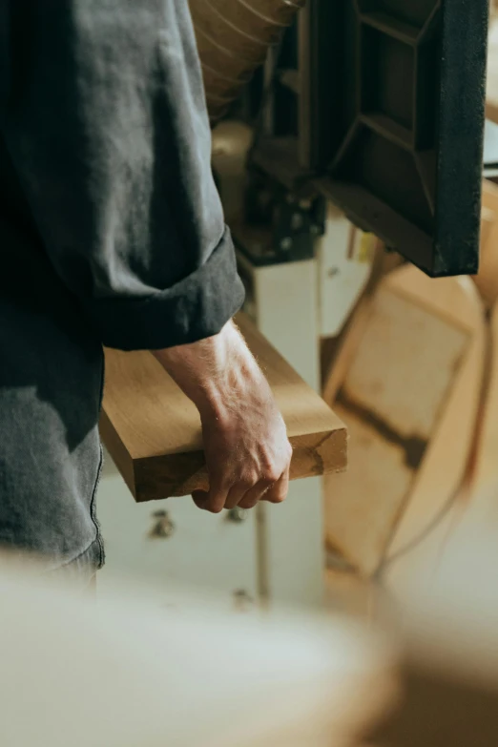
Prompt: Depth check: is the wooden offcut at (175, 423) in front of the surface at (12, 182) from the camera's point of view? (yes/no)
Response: No

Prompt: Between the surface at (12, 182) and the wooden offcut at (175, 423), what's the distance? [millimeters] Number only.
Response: 314

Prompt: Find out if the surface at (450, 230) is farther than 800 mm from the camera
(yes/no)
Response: Yes

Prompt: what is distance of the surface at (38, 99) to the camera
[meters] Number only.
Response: 0.932

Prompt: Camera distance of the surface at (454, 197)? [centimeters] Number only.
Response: 121.7

